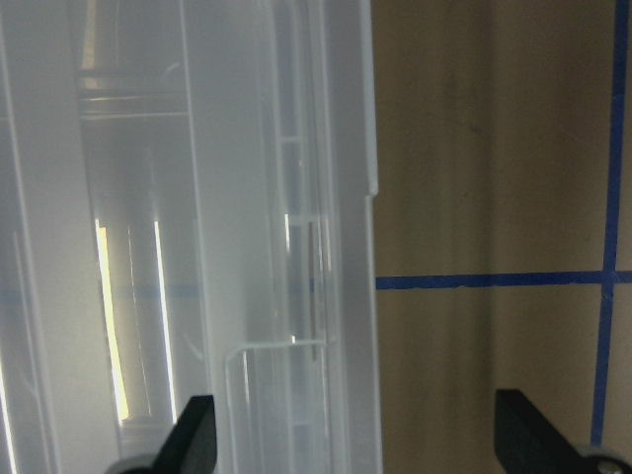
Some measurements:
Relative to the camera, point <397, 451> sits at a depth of 14.5 in.
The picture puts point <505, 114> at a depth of 13.1 in.
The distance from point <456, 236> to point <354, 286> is 7.5 in.
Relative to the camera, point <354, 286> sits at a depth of 7.1 in.
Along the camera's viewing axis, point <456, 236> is 13.6 in out.
